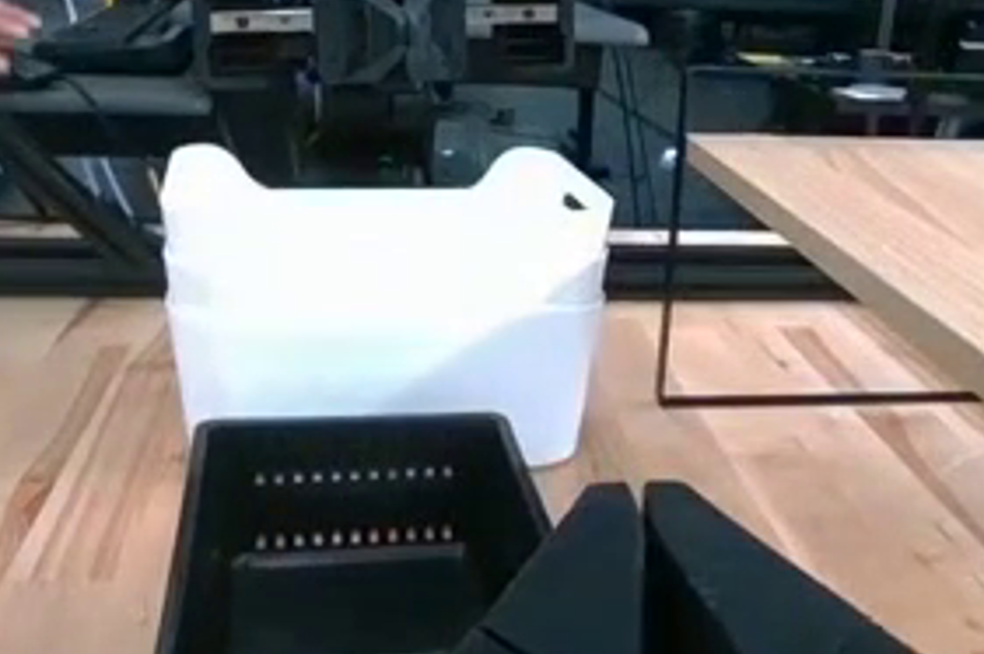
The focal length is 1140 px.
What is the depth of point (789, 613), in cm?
7.6
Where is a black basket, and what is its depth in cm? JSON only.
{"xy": [365, 526], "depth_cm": 42.9}
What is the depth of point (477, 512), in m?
0.423
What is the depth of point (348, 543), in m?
0.429
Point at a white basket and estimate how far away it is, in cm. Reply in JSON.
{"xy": [365, 299], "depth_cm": 49.9}
